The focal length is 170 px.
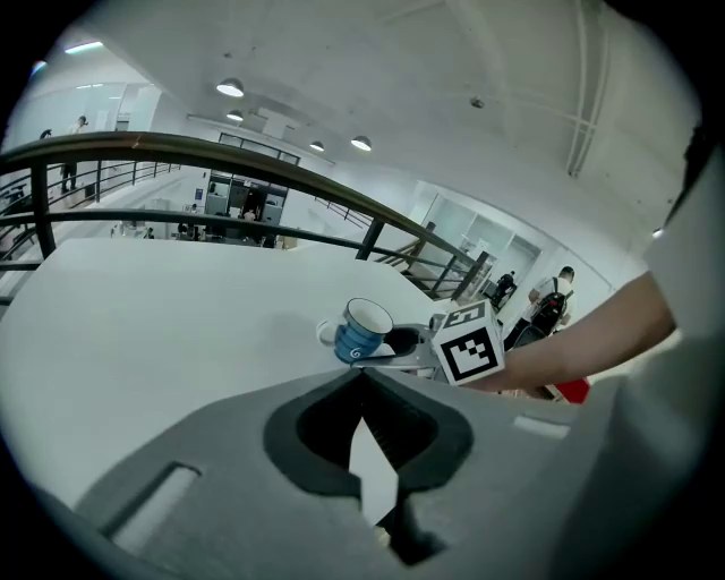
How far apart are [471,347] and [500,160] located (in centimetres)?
441.8

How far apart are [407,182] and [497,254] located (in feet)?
11.06

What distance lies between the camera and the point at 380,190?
15.884 feet

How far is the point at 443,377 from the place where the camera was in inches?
7.61

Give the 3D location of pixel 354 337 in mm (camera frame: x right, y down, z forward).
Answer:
(-12, 71, 239)

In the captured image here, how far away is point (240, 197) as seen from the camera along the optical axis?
502.4 centimetres

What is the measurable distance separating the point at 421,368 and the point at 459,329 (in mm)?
74

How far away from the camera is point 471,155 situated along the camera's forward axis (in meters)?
2.77

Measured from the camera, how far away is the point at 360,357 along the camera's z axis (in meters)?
0.25

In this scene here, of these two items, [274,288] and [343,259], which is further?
[343,259]

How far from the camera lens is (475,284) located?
4.58 metres

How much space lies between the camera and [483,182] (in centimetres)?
290.3

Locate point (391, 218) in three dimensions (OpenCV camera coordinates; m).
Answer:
(0.151, -0.365, 0.851)

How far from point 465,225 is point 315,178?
5370 mm

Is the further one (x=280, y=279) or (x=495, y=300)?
(x=495, y=300)

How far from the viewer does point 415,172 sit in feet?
12.89

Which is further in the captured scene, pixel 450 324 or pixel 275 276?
pixel 275 276

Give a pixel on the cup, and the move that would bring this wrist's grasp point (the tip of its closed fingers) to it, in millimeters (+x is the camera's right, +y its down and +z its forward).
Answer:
[360, 334], offset (-10, 13, 124)
